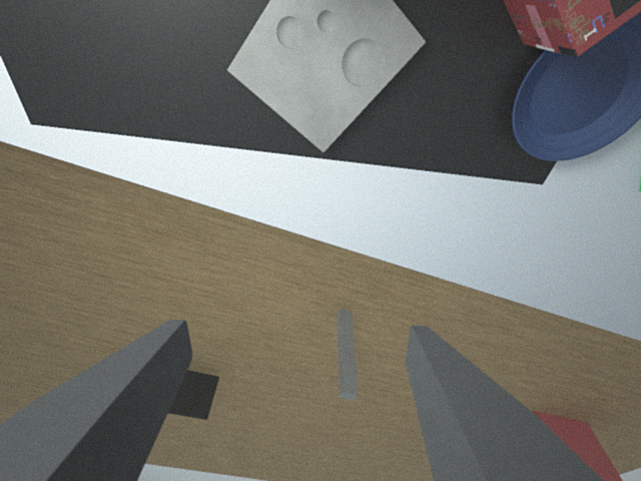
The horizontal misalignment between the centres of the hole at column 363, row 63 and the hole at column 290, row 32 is 75 millimeters.
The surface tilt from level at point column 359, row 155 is 0°.
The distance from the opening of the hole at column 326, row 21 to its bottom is 4 millimeters.
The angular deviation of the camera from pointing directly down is 38°.
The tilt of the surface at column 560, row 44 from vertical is 0°.
